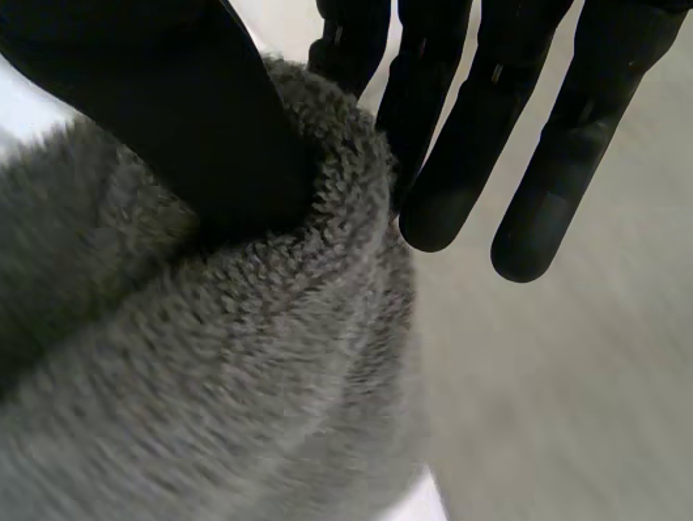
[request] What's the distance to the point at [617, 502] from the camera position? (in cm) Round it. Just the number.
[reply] 53
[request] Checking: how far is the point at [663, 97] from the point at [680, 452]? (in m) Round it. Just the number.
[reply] 0.42
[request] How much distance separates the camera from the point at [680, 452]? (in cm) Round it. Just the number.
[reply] 52
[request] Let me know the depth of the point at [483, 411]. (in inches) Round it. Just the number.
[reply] 24
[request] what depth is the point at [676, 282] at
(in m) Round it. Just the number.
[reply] 0.56
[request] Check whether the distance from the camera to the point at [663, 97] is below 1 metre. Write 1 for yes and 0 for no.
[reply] 1
